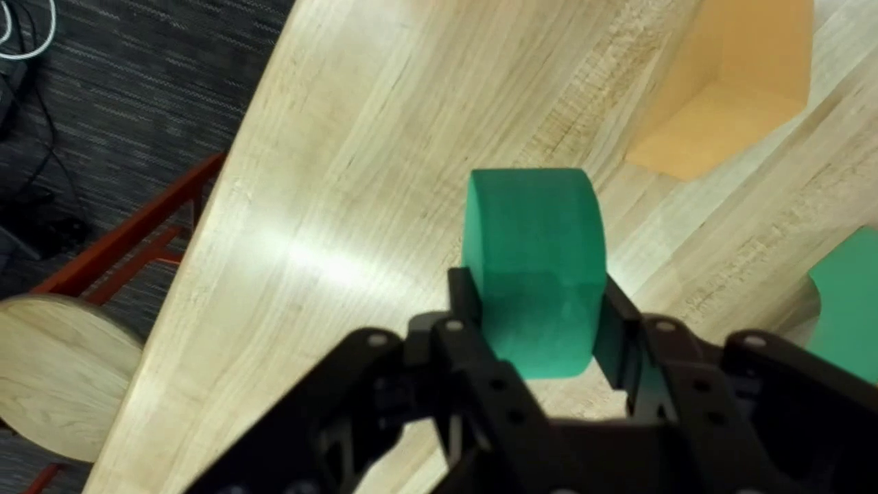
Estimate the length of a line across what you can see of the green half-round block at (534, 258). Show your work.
True span ≈ 6.6 cm
Edges: (534, 169), (534, 377)
Apparent span = 377 - 169 = 208 px
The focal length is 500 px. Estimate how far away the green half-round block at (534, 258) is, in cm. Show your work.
Distance from the camera = focal length * true span / apparent span = 500 * 6.6 / 208 = 15.9 cm
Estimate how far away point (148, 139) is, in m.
1.304
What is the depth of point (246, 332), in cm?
33.3
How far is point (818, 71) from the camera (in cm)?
24.2
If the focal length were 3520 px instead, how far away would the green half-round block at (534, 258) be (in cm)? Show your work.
Distance from the camera = focal length * true span / apparent span = 3520 * 6.6 / 208 = 111.7 cm
